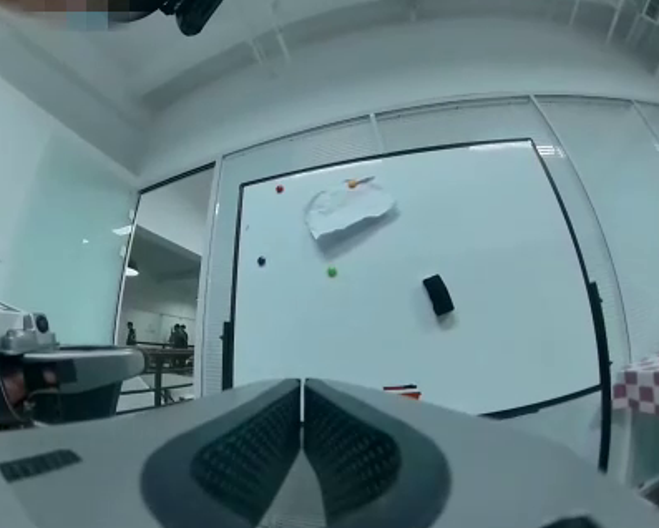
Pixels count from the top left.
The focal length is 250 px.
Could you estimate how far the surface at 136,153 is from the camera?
181.4 cm
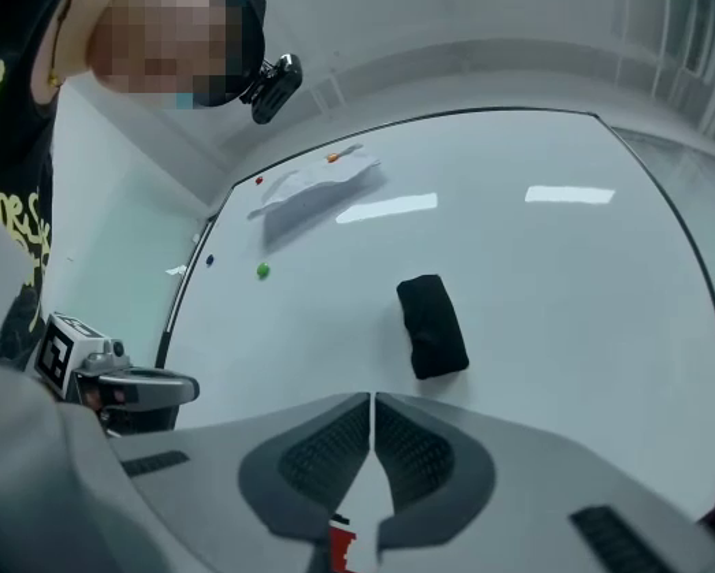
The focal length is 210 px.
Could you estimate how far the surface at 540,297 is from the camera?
19.5 cm
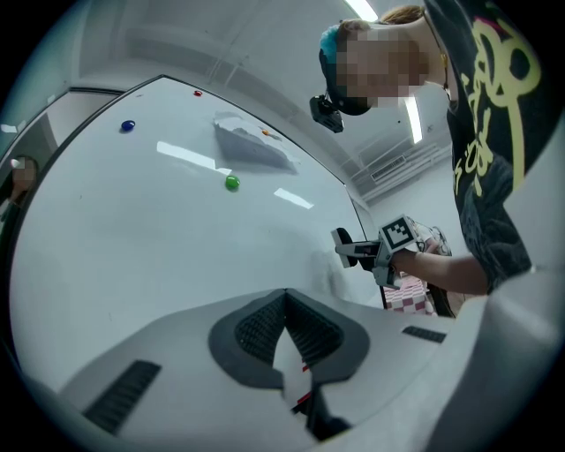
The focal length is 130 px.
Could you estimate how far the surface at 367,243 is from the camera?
28.5 cm
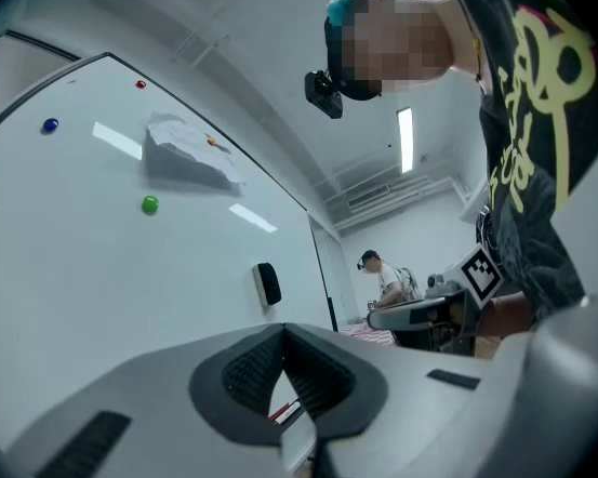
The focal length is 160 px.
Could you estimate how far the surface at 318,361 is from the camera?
7.0 cm
